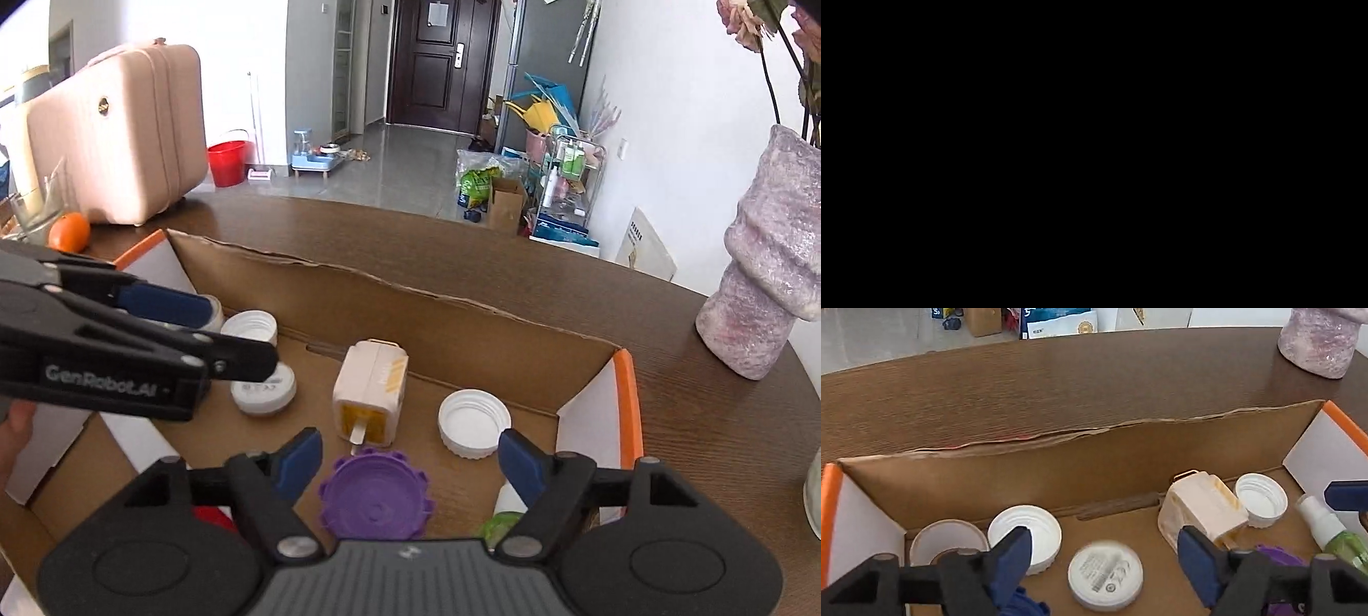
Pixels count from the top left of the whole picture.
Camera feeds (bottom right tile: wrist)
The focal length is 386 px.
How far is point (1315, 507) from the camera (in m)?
0.234
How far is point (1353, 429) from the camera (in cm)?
23.2
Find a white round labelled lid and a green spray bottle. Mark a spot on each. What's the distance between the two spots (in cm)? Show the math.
White round labelled lid: pixel (1106, 583), depth ≈ 19.4 cm
Green spray bottle: pixel (1340, 539), depth ≈ 20.8 cm
Gap in the image plane ≈ 15.1 cm
Depth gap = 20.8 − 19.4 = 1.4 cm
Straight-line distance = √(gap in the image plane² + depth gap²) = √(15.1² + 1.4²) = 15.2 cm
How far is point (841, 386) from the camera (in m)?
0.310
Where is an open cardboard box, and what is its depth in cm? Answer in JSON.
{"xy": [1057, 440], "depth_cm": 19.4}
